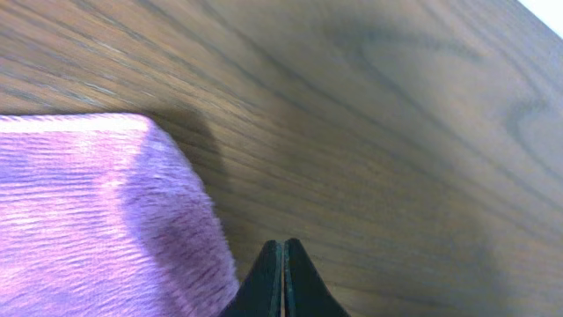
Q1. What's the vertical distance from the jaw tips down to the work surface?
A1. 25 millimeters

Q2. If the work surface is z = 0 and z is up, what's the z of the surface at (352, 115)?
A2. 0 millimeters

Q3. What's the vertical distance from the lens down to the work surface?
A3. 116 millimeters

